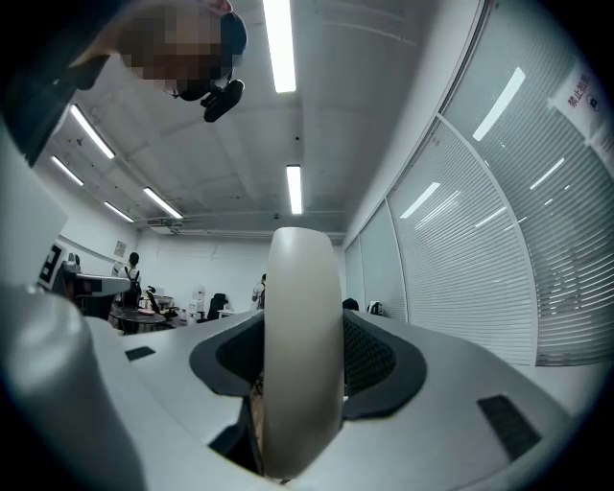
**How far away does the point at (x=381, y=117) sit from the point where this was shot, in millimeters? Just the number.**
1413

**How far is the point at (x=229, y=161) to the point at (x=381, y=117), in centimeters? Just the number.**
272

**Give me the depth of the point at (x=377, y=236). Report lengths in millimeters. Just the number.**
1838

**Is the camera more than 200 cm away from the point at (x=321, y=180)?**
Yep

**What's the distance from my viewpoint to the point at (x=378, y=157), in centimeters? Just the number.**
168

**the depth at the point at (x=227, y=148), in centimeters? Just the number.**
221

